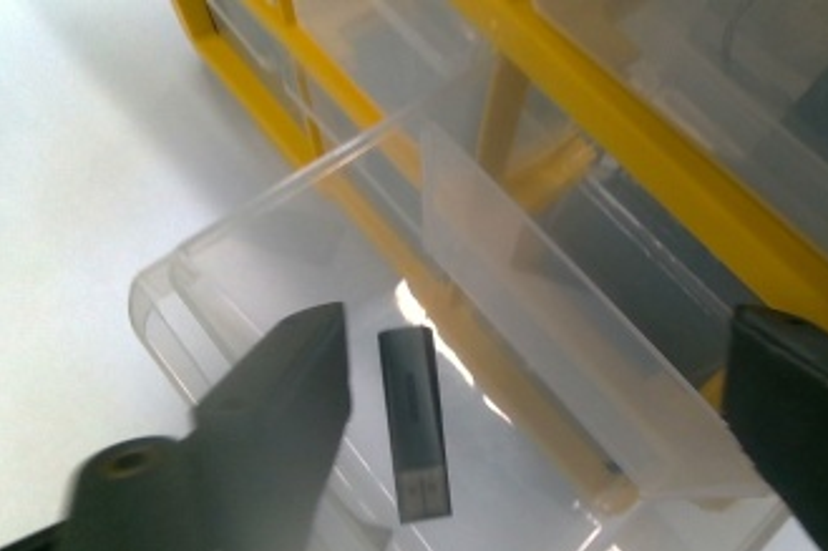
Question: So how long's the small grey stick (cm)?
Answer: 6.1

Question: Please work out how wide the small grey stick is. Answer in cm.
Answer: 1.6

